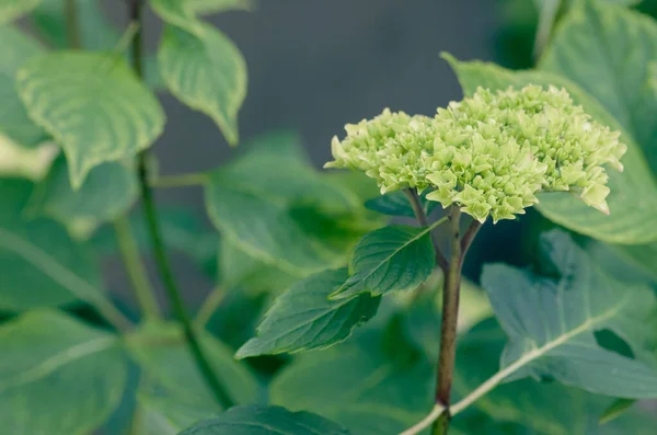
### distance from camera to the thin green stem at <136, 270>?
Around 0.653 m.

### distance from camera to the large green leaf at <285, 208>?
Around 0.543 m.

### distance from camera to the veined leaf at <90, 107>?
Around 0.474 m.

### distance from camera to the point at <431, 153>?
Around 0.360 m.

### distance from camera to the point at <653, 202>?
Around 0.447 m.

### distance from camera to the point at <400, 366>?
Around 0.555 m.

